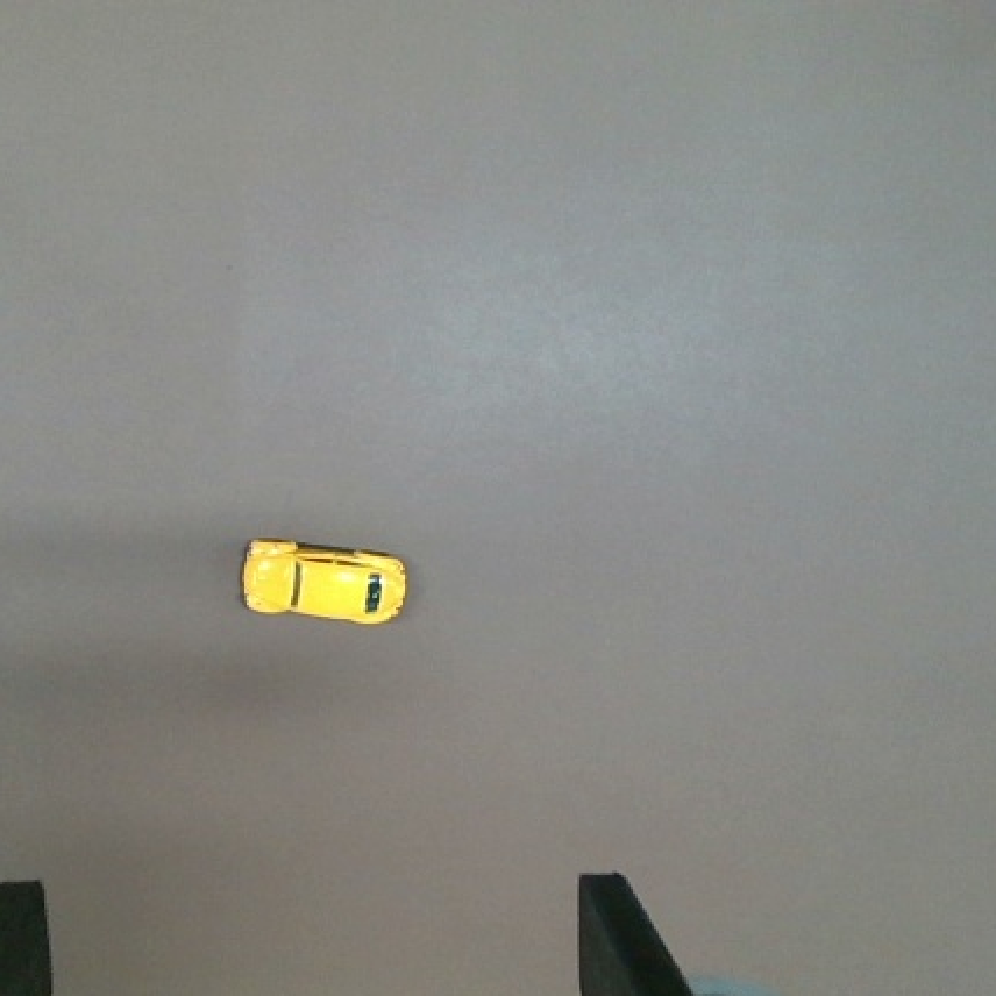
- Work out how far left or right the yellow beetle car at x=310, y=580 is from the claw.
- 0.026 m to the left
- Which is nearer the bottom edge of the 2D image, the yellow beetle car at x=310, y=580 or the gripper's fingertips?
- the gripper's fingertips
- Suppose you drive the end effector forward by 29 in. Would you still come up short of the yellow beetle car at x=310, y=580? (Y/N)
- N
